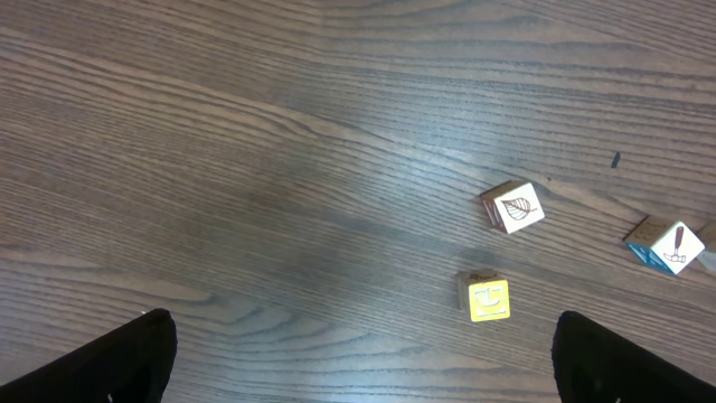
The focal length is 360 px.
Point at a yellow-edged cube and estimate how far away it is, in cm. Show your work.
Position in the image: (483, 291)
Edges: (460, 297), (508, 294)
Size in the image = sqrt((508 - 460)**2 + (297 - 294)**2) = 48 px
Actual size ~ 3.5 cm
Distance = focal length * actual size / size in the image = 360 * 3.5 / 48 = 26.2 cm
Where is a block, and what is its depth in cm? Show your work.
Position in the image: (662, 241)
Edges: (643, 263), (684, 225)
Size in the image = sqrt((684 - 643)**2 + (263 - 225)**2) = 56 px
Actual size ~ 4.1 cm
Distance = focal length * actual size / size in the image = 360 * 4.1 / 56 = 26.4 cm
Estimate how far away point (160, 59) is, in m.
0.284
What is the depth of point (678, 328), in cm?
31.1
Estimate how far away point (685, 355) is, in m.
0.313
